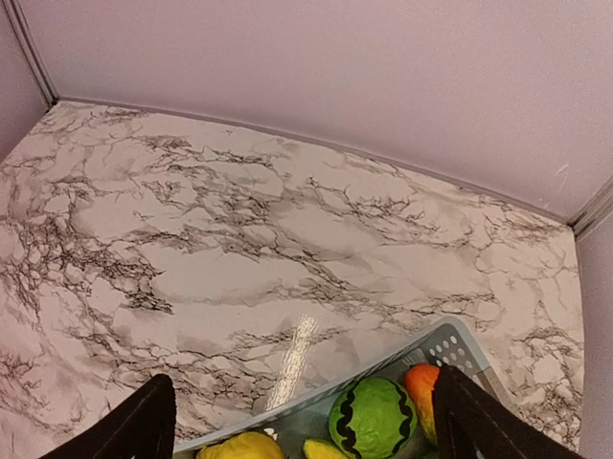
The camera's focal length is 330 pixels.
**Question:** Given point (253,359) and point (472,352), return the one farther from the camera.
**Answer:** point (253,359)

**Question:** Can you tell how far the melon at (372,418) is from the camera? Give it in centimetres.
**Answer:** 23.3

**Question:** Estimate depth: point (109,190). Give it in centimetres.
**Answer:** 45.6

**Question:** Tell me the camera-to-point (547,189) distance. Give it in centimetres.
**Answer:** 44.1

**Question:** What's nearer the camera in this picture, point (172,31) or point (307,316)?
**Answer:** point (307,316)

